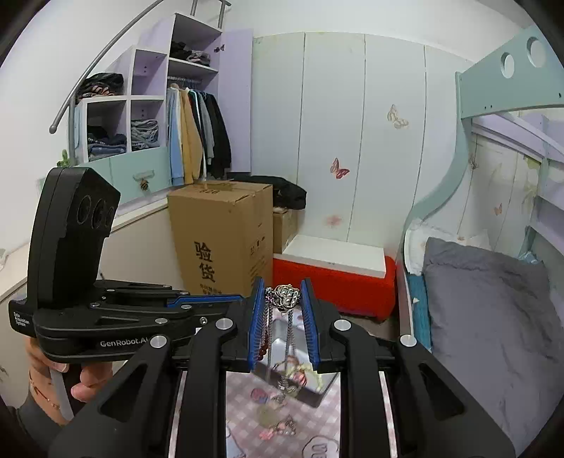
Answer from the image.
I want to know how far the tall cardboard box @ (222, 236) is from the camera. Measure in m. Estimated at 0.905 metres.
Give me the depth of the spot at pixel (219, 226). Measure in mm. 887 millimetres, roughly.
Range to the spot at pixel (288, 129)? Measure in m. The spot at pixel (288, 129) sits about 1.314 metres away.
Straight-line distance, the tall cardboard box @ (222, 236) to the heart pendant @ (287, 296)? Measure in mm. My estimate is 823 millimetres.
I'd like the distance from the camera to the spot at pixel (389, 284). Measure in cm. The spot at pixel (389, 284) sits about 108.9 centimetres away.
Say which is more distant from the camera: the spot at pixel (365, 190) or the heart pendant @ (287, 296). The more distant is the spot at pixel (365, 190).
